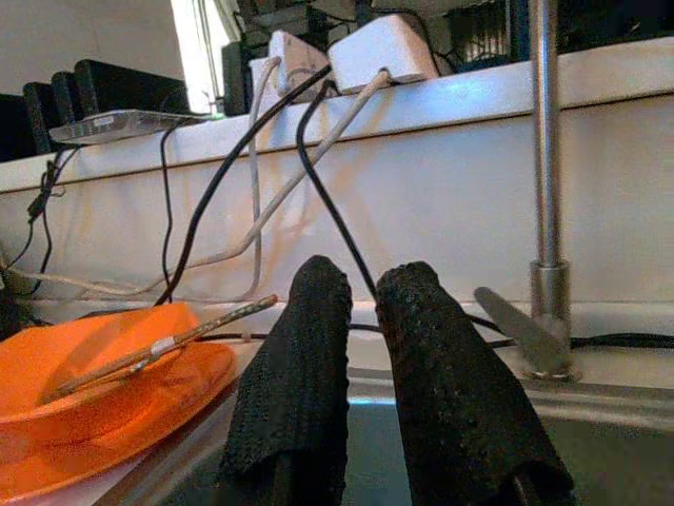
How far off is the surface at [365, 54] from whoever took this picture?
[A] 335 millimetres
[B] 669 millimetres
A

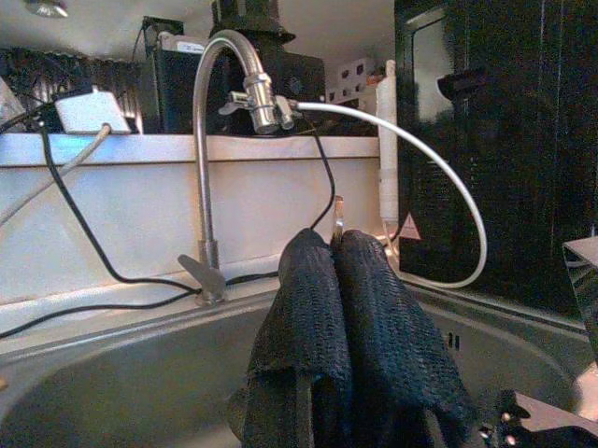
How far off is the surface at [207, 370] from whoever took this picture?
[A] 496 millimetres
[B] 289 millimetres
A

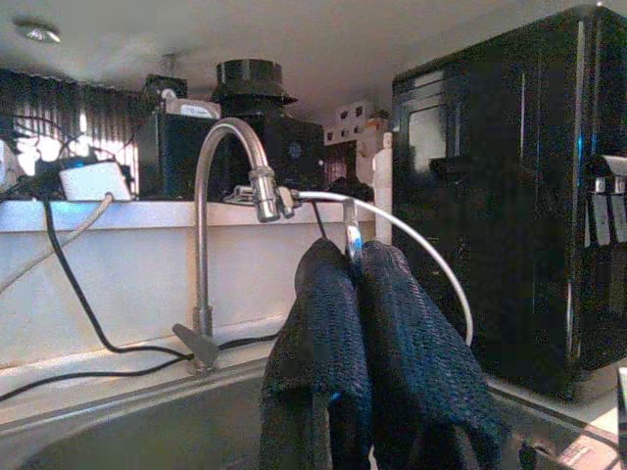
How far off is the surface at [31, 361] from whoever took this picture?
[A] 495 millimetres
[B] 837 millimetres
A

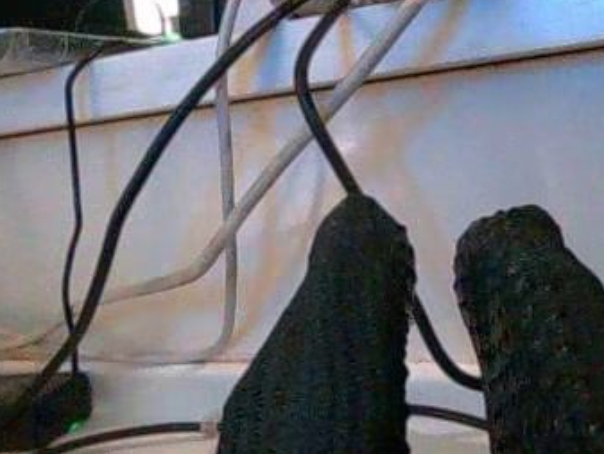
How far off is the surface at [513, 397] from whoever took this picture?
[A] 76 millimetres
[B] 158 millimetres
A

